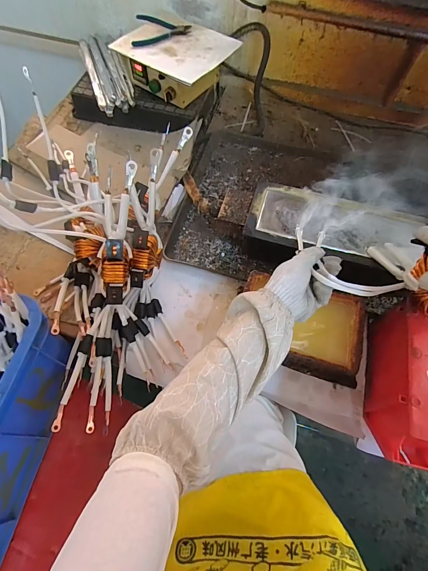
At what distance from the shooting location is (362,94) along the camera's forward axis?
0.825 m

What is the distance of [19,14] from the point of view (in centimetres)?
93.6

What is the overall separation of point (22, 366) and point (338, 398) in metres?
0.486

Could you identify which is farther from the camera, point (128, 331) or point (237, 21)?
point (237, 21)

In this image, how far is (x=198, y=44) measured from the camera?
2.397 ft

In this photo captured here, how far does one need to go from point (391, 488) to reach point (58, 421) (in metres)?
1.241

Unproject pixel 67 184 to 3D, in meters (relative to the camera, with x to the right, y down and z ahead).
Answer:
(-0.326, -0.224, 0.689)

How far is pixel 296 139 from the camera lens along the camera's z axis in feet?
2.671

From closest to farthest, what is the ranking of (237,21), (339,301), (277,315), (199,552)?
(277,315) → (199,552) → (339,301) → (237,21)

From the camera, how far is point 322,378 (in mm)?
520

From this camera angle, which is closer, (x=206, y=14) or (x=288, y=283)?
(x=288, y=283)

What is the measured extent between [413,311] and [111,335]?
0.488m

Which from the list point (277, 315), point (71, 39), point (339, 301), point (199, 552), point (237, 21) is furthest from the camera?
point (71, 39)

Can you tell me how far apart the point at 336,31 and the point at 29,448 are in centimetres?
108.2

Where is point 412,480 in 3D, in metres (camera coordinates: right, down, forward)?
(0.727, 0.715, 1.134)

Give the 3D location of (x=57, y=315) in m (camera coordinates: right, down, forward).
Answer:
(-0.253, 0.049, 0.499)

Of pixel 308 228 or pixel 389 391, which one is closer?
pixel 389 391

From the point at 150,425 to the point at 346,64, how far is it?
93.9 centimetres

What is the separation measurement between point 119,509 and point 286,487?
0.851ft

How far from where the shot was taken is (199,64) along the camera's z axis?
0.693 m

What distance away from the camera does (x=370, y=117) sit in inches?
33.59

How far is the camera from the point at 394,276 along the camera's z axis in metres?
0.499

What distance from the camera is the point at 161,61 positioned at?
705 mm
